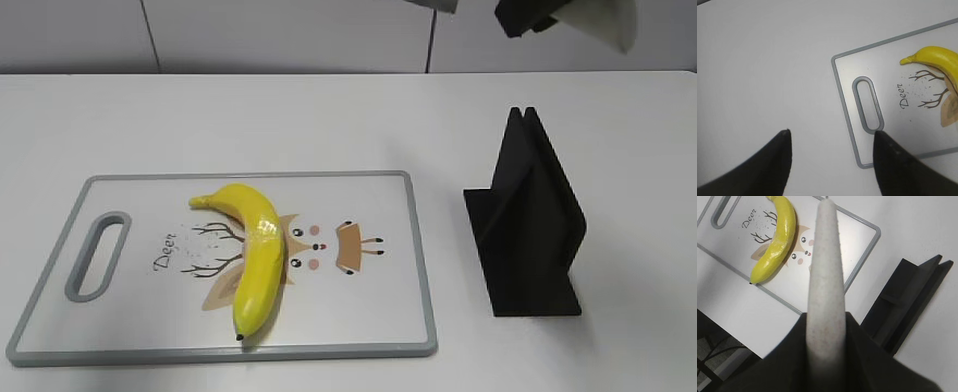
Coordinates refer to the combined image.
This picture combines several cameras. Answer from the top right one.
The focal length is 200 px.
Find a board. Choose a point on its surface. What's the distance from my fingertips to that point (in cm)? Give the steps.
Where the fingertips would meet: at (832, 145), depth ~ 12.0 cm
Board: at (876, 53), depth ~ 38.2 cm
Ahead = object depth - fingertip depth = 38.2 - 12.0 = 26.2 cm
Right of the fingertips ~ 8.9 cm
Down from the fingertips ~ -10.6 cm
Straight-line distance = sqrt(ahead**2 + right**2 + down**2) = sqrt(26.2**2 + 8.9**2 + (-10.6)**2) = 29.6 cm
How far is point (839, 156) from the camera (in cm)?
38.6
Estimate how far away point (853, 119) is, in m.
0.381
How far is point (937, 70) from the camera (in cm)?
35.4
